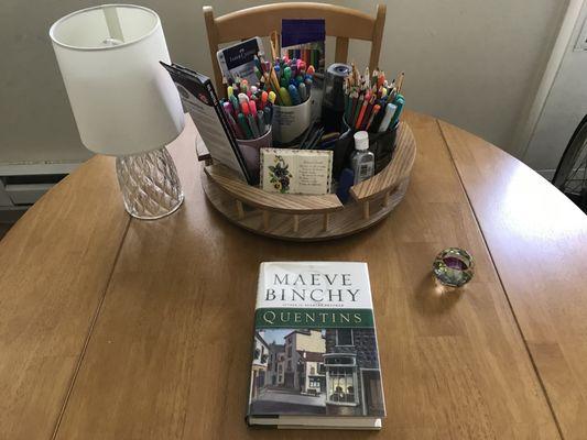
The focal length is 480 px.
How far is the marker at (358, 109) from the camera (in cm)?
84.6
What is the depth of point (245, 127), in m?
0.824
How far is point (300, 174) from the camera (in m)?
0.822
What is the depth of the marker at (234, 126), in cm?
82.5
